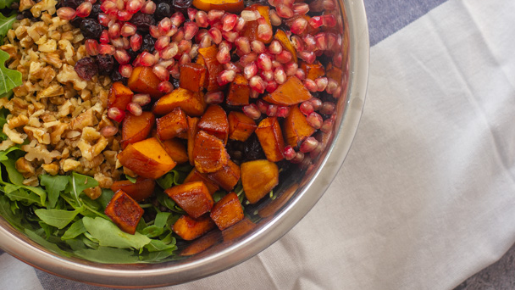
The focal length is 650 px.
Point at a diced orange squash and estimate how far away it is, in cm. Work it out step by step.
Position in the image: (146, 158)
Edges: (119, 153), (174, 165)
Span in the image = sqrt((174 - 119)**2 + (165 - 153)**2) = 56 px
Real span ~ 3.2 cm
Distance from the camera = focal length * real span / span in the image = 650 * 3.2 / 56 = 37.1 cm
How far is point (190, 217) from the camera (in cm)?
37.6
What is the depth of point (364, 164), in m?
0.439
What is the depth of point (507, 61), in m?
0.453
